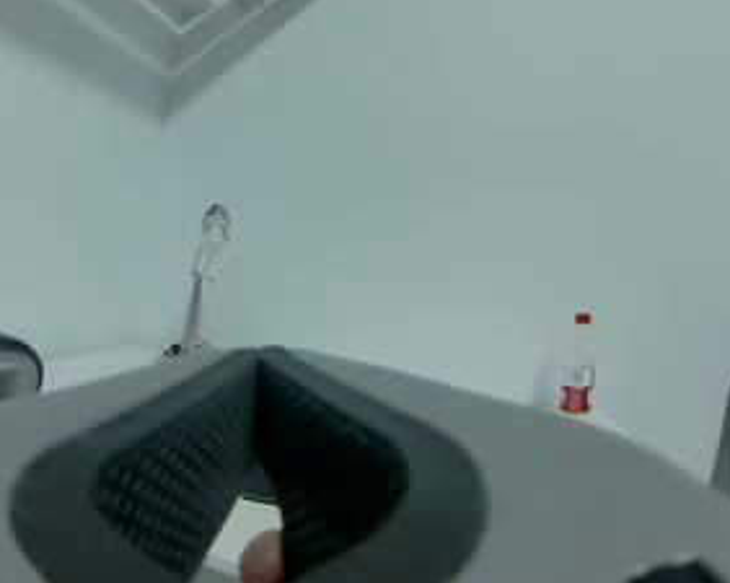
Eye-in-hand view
Q: Can you tell how far the point at (335, 117) is from the camera?
A: 955 millimetres.
Q: The point at (485, 24) — depth?
A: 888 millimetres.
Q: Work out how far the point at (327, 330) is from the camera's viewpoint.
A: 991 millimetres.
Q: The point at (493, 172) is how far from the camera?
A: 918 millimetres.
Q: The point at (192, 320): more than 1400 millimetres from the lens or not?
A: No.
Q: Depth reading at the point at (172, 148)?
A: 1023 millimetres.
Q: How much distance separates the camera from the point at (596, 231)?
A: 900 millimetres.
Q: Estimate how far the point at (493, 172) lies from the point at (596, 231) in the physical scene.
A: 277 millimetres.
